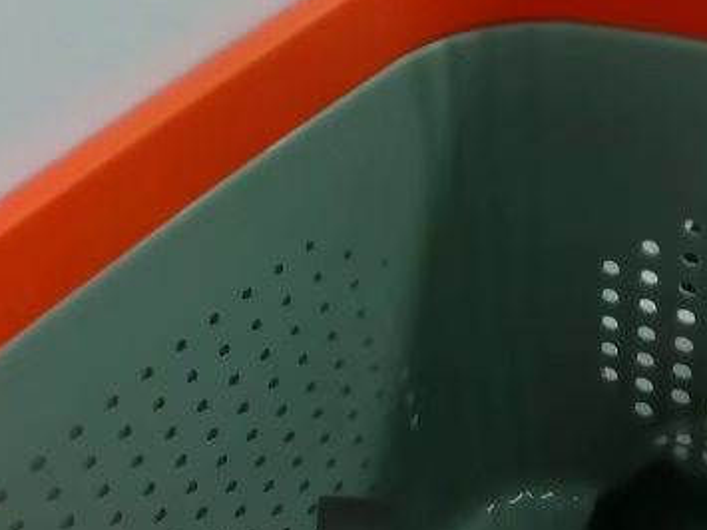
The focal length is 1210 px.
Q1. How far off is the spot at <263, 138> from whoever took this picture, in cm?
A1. 26 centimetres.

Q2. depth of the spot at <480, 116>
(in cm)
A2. 30 centimetres.

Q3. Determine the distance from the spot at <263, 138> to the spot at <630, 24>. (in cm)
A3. 9 centimetres.

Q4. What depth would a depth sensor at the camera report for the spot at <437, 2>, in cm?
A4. 28 centimetres.

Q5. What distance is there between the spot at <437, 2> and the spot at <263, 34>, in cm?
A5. 5 centimetres.

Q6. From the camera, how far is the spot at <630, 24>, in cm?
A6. 27 centimetres.

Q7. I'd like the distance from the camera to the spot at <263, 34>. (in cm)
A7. 26 centimetres.

